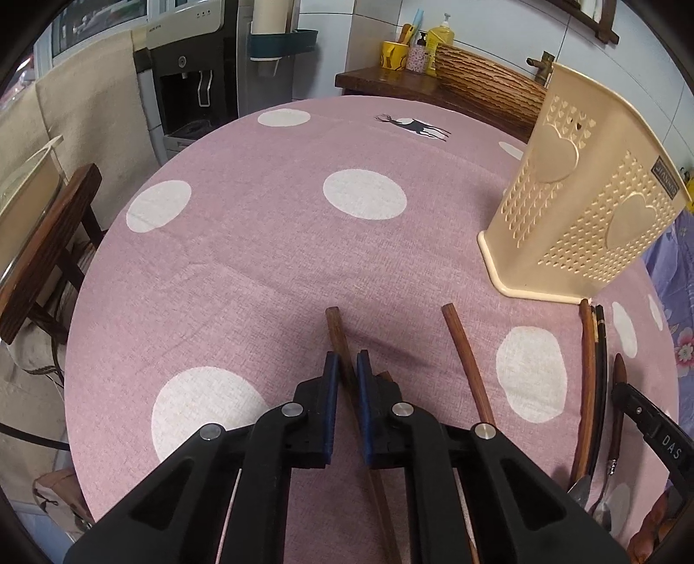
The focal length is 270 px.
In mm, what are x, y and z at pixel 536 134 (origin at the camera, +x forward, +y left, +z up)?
(111, -116, 96)

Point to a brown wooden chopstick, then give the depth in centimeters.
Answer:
(335, 329), 13.8 centimeters

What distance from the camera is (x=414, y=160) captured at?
251mm

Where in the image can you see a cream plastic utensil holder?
(577, 208)

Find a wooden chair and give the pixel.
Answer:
(47,247)

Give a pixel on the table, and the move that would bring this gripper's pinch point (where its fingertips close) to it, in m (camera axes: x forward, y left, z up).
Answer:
[269,225], offset (0.045, 0.054, 0.081)

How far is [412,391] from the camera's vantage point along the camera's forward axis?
4.93 inches

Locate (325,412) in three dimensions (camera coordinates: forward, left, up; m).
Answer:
(0.078, 0.007, -0.038)

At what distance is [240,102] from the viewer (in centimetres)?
47.8

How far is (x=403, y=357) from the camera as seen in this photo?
0.14m

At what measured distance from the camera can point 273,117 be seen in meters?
0.29

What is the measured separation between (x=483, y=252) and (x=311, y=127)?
0.24 meters

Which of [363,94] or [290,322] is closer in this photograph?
[290,322]

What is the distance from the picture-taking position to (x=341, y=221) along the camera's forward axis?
0.18 meters

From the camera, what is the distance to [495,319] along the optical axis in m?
0.15

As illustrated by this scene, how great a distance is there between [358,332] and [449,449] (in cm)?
8.5

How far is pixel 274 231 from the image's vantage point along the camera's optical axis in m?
0.17

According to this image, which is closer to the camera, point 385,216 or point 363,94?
point 385,216

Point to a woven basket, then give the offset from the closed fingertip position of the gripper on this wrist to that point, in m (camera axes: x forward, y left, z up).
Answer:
(486, 83), offset (0.271, -0.315, 0.508)

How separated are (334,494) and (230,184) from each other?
0.23m

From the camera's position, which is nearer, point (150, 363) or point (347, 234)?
point (150, 363)

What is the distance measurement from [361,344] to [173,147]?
0.84 metres
